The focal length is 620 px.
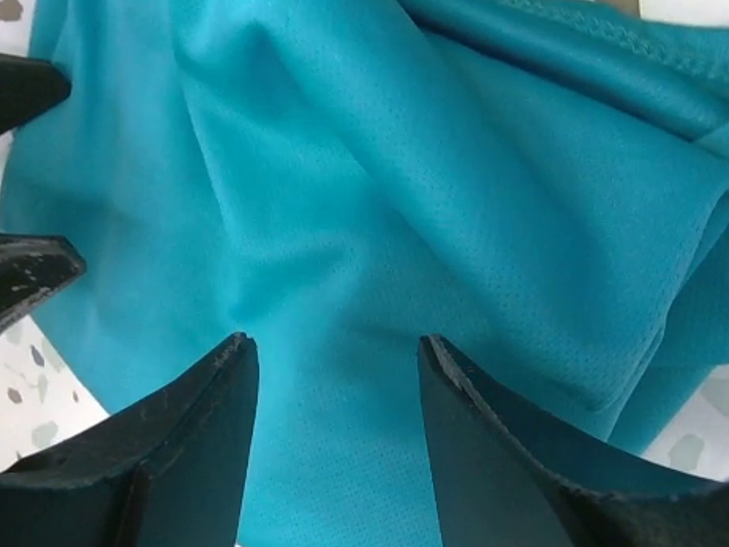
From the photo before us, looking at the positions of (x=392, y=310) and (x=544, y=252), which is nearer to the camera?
(x=544, y=252)

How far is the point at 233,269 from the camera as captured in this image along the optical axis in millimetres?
189

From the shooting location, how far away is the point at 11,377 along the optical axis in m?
0.29

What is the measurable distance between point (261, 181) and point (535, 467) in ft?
0.42

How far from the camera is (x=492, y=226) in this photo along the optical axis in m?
0.13

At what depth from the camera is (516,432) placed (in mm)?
87

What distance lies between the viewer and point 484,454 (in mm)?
84

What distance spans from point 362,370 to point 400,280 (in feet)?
0.09

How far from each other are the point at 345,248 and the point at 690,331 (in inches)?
3.35

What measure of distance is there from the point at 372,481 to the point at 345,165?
3.37 inches

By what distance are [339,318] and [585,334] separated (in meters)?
0.07

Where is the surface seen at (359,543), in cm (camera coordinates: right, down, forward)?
(-0.1, 7.4, 17.1)

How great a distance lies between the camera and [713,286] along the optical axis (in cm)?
14.1

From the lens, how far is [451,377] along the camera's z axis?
113mm

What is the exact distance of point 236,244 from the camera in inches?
7.14

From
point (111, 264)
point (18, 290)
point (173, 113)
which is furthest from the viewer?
point (111, 264)

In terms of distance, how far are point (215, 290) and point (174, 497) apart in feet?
0.43

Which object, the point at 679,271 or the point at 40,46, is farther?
the point at 40,46

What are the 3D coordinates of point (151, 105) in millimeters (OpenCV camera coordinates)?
(-70, -55, 201)

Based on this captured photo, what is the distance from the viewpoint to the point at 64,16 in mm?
219

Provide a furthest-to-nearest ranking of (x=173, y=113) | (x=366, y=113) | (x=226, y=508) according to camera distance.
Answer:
(x=173, y=113), (x=366, y=113), (x=226, y=508)

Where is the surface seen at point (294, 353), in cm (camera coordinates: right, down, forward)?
(-2.0, 2.3, 17.6)

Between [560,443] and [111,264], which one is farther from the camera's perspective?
[111,264]
